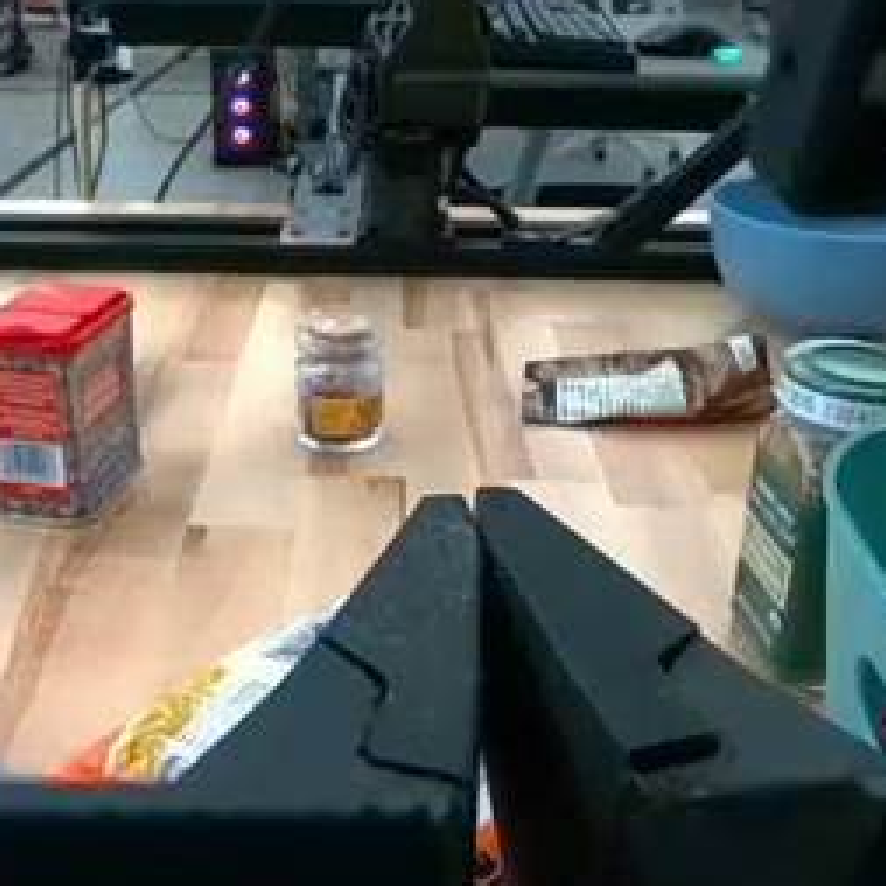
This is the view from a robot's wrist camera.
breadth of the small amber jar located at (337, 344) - 39 millimeters
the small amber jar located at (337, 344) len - 65 millimeters
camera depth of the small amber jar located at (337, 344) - 504 millimeters
